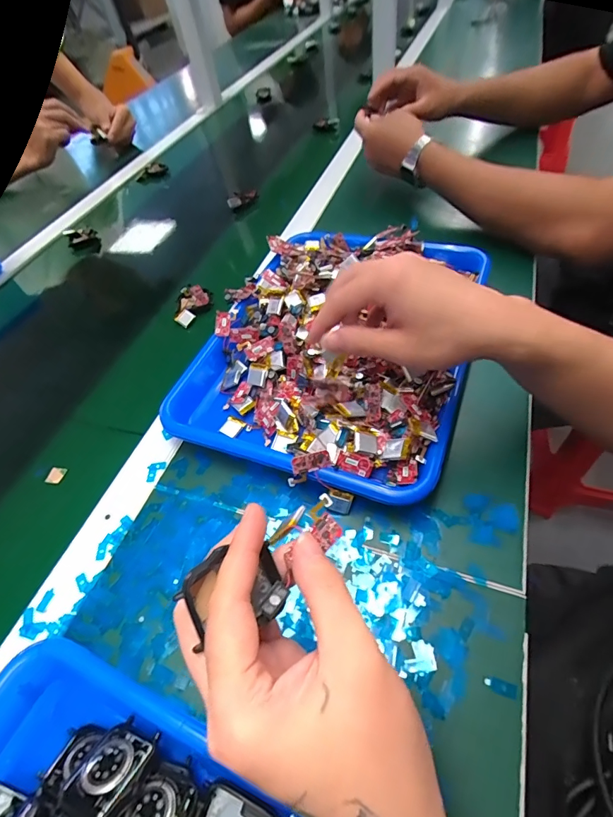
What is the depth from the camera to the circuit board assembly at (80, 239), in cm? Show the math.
Edge pixels: (67, 241), (101, 241)
Actual size across the line of sight ≈ 5.6 cm
Size in pixels = 101 − 67 = 34 px
Focal length ≈ 410 px
Distance = focal length × actual size / size in pixels = 410 × 5.6 / 34 = 67.5 cm
